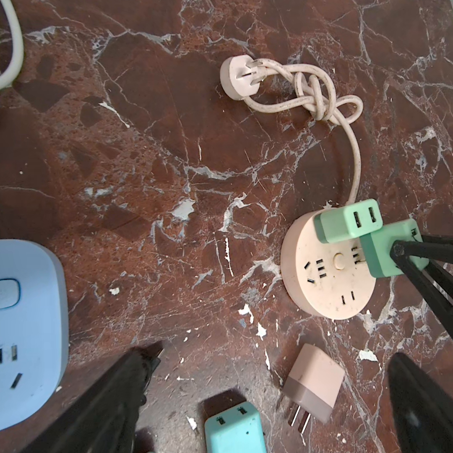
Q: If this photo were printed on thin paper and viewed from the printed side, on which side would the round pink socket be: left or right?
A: Right
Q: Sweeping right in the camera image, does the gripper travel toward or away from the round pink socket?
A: Toward
